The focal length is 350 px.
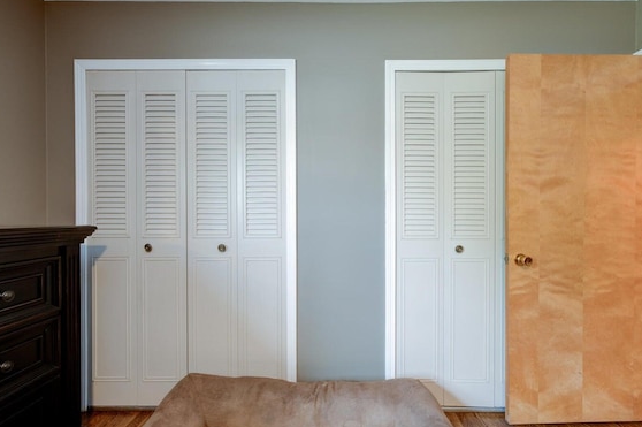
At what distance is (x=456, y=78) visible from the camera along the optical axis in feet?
6.88

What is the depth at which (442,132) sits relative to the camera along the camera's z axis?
82.8 inches

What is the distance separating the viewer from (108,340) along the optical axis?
2.19 m

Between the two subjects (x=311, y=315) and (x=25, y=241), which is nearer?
(x=25, y=241)

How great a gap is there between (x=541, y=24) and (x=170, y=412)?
115 inches

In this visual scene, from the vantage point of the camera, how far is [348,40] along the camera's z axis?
7.03 feet

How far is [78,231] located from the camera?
1.75m

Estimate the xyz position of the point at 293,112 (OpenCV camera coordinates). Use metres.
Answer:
(-0.16, -0.61, 2.15)

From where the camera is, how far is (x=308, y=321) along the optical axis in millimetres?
2150

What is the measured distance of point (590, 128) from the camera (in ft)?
6.32

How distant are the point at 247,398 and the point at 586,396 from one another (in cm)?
187

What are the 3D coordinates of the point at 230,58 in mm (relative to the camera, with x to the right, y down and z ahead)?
(-540, -937, 2166)

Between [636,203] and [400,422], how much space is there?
1.78 metres

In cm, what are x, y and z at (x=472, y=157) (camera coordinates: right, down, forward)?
(92, -34, 209)

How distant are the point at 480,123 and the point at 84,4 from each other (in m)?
2.49

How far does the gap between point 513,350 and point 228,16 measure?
8.39 feet

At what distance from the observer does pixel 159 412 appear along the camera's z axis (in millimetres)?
1645

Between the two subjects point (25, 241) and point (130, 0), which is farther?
point (130, 0)

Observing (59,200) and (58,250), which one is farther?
(59,200)

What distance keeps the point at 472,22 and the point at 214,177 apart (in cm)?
182

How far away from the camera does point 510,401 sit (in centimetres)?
191
